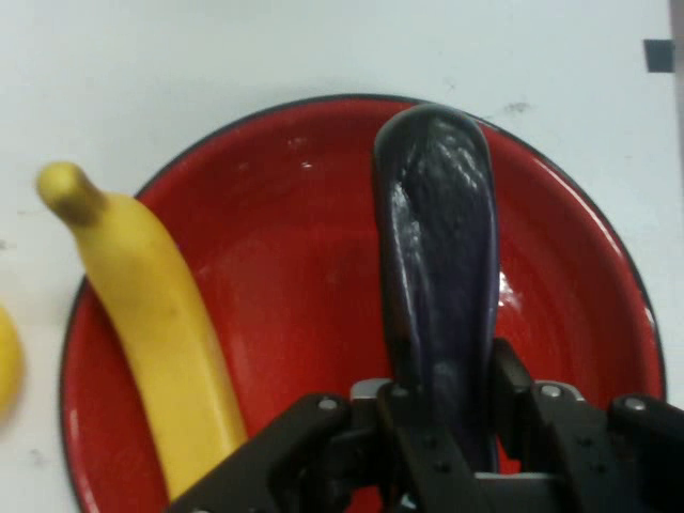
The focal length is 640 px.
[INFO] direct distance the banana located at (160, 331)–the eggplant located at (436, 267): 130 mm.
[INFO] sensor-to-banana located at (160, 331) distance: 253 mm.
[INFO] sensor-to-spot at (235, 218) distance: 299 mm.
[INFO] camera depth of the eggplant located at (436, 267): 169 mm.
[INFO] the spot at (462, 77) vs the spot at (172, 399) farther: The spot at (462, 77).
